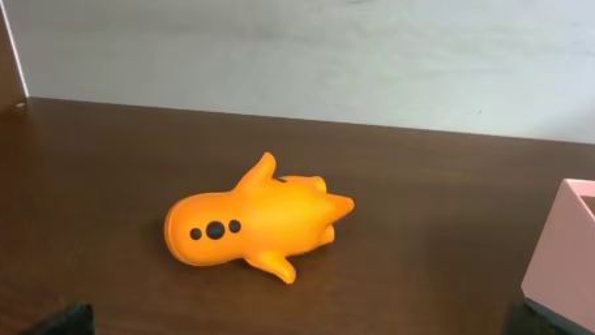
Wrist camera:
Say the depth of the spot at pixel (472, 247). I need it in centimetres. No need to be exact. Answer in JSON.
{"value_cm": 38}
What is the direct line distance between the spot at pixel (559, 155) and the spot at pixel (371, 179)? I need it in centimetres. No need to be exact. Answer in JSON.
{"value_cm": 27}
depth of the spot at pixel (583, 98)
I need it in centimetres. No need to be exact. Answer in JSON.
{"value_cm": 55}
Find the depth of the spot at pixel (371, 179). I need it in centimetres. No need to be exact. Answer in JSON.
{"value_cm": 48}
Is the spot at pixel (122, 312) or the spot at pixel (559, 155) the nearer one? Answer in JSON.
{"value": "spot at pixel (122, 312)"}
